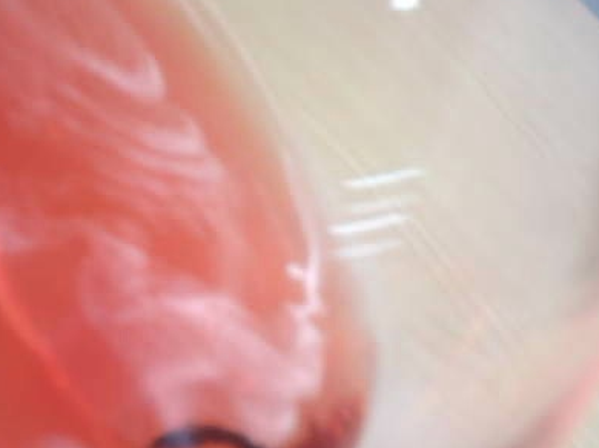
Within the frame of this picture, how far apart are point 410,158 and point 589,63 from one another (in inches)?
8.44

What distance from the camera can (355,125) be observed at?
367 mm

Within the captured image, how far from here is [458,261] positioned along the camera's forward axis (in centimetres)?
31.7

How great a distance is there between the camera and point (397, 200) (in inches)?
13.20

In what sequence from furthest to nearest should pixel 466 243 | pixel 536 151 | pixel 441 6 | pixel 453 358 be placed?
pixel 441 6 > pixel 536 151 > pixel 466 243 > pixel 453 358

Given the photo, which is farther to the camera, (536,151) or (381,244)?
(536,151)

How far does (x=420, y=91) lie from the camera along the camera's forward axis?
408 millimetres

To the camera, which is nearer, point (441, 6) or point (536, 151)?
point (536, 151)

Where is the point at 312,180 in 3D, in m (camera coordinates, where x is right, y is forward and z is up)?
(0.006, 0.328, 0.020)

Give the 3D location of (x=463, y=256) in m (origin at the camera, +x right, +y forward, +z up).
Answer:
(0.074, 0.321, -0.015)

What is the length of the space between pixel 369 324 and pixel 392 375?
25 mm

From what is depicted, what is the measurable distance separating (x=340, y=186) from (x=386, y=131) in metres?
0.057

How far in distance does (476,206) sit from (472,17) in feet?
0.656

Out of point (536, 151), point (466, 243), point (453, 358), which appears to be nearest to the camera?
point (453, 358)

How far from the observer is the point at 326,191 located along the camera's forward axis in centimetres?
32.6

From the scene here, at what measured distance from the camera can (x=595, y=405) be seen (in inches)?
11.62

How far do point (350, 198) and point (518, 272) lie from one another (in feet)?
0.272

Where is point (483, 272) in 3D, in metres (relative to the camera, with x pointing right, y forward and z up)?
(0.082, 0.317, -0.022)

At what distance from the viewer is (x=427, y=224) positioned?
329 millimetres

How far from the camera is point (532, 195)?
36.9 cm

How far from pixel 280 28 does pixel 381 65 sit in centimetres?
6.3

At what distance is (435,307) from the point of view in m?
0.292

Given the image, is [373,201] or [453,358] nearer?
[453,358]
